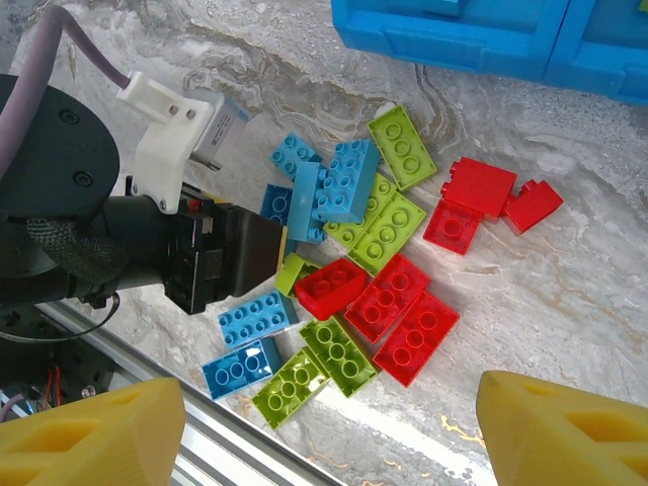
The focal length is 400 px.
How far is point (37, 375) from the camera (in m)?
0.408
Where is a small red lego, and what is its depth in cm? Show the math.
Position in the image: (399, 282)
Edges: (358, 329), (414, 265)
Apparent size = sqrt((414 - 358)^2 + (329 - 265)^2) = 85 px
True size ≈ 6.4 cm
Distance from the camera = focal length * true size / apparent size = 400 * 6.4 / 85 = 30.1 cm
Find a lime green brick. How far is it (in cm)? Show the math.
Position in the image: (408, 159)
Edges: (383, 157), (420, 138)
Apparent size = sqrt((420 - 383)^2 + (157 - 138)^2) = 42 px
True size ≈ 3.2 cm
Distance from the camera = focal length * true size / apparent size = 400 * 3.2 / 42 = 30.5 cm
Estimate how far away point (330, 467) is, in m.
0.315
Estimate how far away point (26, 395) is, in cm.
43.5
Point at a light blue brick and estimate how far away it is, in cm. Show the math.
Position in the image: (253, 363)
Edges: (235, 350), (249, 385)
Apparent size = sqrt((249 - 235)^2 + (385 - 350)^2) = 38 px
True size ≈ 3.1 cm
Distance from the camera = focal length * true size / apparent size = 400 * 3.1 / 38 = 32.6 cm
